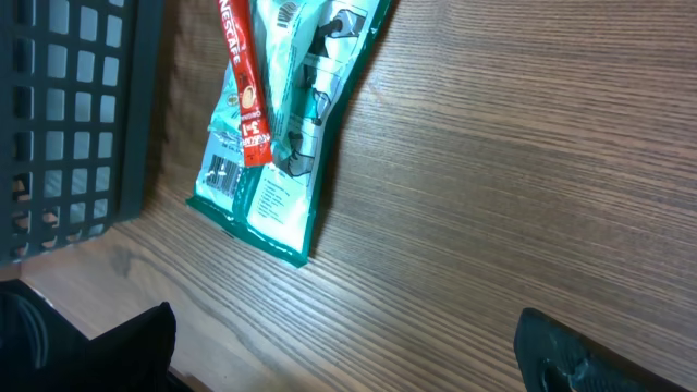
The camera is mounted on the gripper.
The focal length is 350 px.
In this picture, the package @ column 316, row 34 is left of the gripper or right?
Looks like left.
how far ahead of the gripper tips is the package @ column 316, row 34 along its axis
About 8.2in.
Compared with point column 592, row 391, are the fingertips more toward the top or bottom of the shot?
The fingertips are closer to the top edge than point column 592, row 391.
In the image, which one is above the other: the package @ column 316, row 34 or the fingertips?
In the image, the package @ column 316, row 34 is above the fingertips.
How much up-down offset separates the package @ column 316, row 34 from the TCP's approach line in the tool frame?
2.8in up relative to the gripper axis.
